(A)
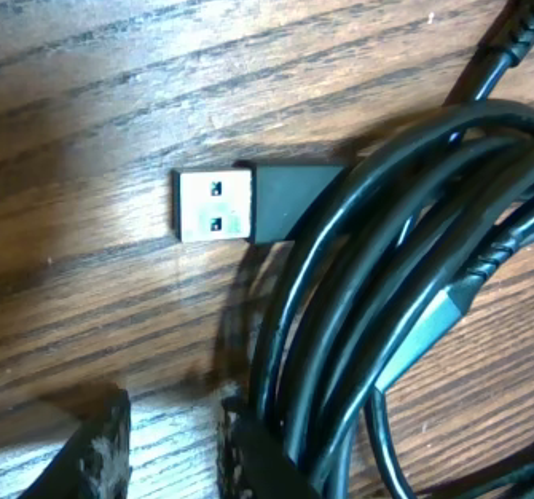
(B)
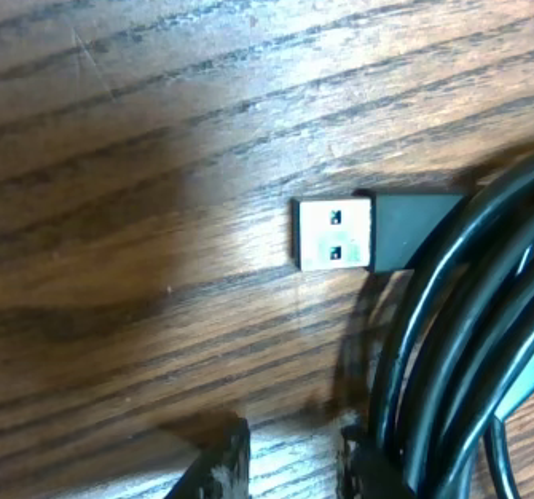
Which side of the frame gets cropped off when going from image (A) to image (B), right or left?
right
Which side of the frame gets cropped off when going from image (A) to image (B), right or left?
right
